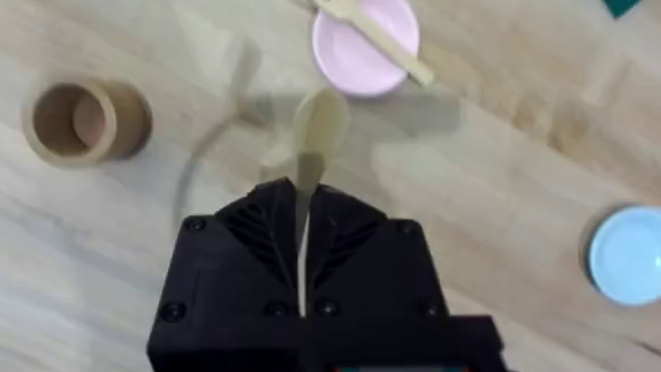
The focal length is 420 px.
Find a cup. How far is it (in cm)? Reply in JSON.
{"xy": [85, 122], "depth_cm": 30.6}
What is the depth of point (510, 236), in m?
0.34
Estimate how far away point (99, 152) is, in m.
0.26
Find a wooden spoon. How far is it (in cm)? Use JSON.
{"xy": [319, 126], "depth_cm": 19.7}
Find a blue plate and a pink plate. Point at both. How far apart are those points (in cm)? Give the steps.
Blue plate: pixel (624, 255), depth ≈ 34.6 cm
Pink plate: pixel (377, 60), depth ≈ 31.8 cm
Difference across the image ≈ 25.9 cm
Depth difference = 34.6 - 31.8 = 2.8 cm
Total distance = √(difference across the image² + depth difference²) = √(25.9² + 2.8²) = 26.1 cm
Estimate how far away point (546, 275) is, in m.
0.35
